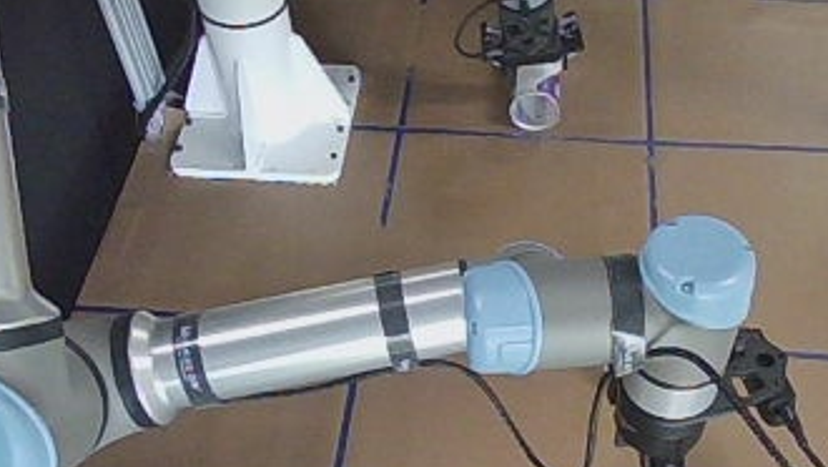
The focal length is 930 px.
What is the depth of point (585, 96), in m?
1.517
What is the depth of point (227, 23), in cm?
128.3
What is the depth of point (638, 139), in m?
1.467
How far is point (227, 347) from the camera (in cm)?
72.5
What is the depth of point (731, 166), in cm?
143.3
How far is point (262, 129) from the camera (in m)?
1.401
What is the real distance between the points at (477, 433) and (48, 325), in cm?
62.7
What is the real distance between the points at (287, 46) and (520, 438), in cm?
66.7
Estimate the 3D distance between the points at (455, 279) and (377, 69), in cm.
95.5
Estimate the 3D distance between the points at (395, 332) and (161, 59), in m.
0.907
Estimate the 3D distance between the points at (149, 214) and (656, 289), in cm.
99.1
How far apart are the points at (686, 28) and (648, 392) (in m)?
1.148
